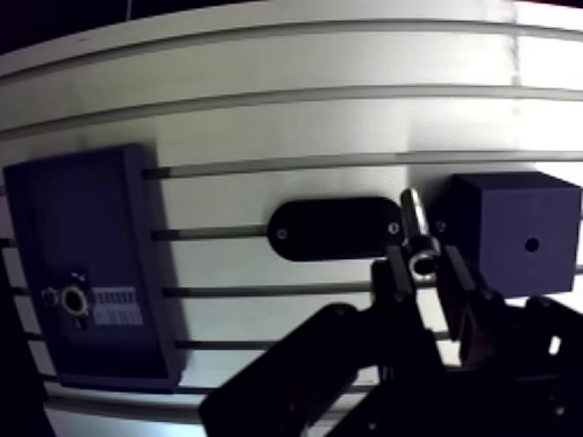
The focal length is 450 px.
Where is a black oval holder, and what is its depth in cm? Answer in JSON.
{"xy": [322, 229], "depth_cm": 32.4}
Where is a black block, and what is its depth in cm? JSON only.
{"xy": [504, 214], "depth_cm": 26.6}
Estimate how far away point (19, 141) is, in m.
0.31
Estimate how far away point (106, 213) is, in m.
0.33
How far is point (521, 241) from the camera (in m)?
0.27
